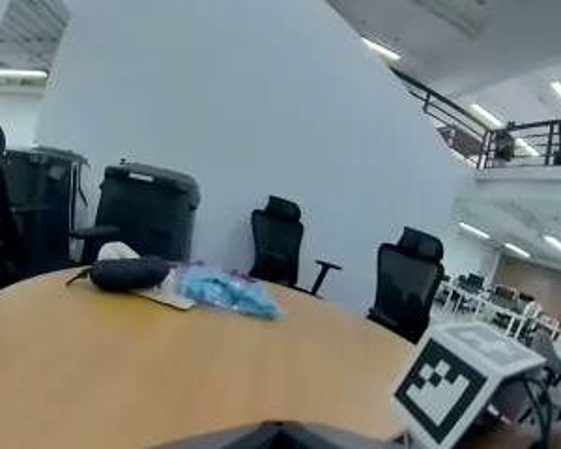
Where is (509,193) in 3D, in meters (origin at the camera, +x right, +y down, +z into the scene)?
(3.339, -0.592, 3.555)

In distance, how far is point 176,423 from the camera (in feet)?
0.80

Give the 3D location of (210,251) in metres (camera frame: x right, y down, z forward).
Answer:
(-0.561, 0.208, 2.217)

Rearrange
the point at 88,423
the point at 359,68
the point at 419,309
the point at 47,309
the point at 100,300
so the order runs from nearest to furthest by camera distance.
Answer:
1. the point at 88,423
2. the point at 47,309
3. the point at 100,300
4. the point at 419,309
5. the point at 359,68

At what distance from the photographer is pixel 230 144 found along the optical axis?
2205 mm

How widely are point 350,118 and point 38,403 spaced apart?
256.7 centimetres

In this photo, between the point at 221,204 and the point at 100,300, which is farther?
the point at 221,204

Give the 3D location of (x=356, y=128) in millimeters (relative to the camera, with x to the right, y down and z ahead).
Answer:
(637, -835, 2385)

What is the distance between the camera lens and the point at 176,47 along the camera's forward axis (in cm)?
207.2

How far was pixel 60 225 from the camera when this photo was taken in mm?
1552

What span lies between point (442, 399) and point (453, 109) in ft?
16.93

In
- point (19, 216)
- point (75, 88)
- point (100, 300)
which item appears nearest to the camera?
point (100, 300)

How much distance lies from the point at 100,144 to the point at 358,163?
2.09 meters

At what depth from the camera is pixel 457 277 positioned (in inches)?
217.30

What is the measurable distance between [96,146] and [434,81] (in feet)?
17.73

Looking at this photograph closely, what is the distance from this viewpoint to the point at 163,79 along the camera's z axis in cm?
207.7

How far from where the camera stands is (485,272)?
5.52 metres

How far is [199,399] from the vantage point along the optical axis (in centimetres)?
29.3

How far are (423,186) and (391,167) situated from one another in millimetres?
392

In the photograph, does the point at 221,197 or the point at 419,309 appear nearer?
the point at 419,309

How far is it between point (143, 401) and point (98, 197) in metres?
2.18

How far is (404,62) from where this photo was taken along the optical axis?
476.9 cm

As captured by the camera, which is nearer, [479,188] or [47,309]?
[47,309]
